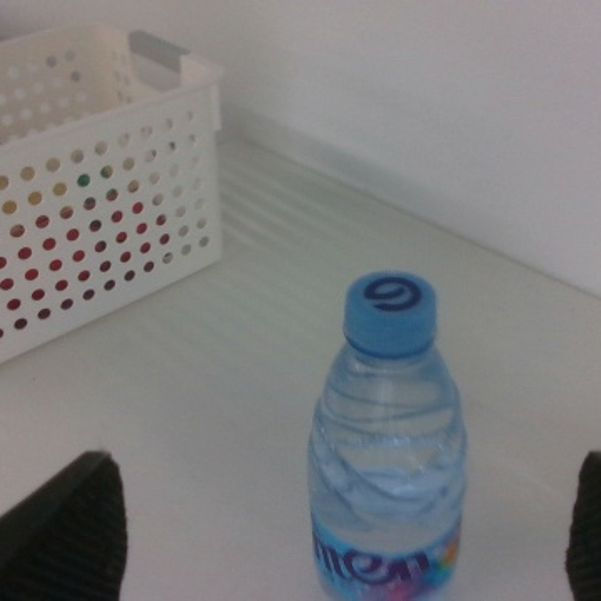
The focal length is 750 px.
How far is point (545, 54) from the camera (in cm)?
47.9
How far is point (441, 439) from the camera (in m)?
0.274
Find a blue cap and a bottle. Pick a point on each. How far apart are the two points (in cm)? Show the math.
Blue cap: at (389, 308), depth ~ 24.9 cm
Bottle: at (386, 449), depth ~ 27.2 cm
Gap in the image plane ~ 5.1 cm
Depth gap = 27.2 - 24.9 = 2.3 cm
Straight-line distance = sqrt(gap in the image plane**2 + depth gap**2) = sqrt(5.1**2 + 2.3**2) = 5.6 cm
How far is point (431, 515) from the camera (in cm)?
29.0
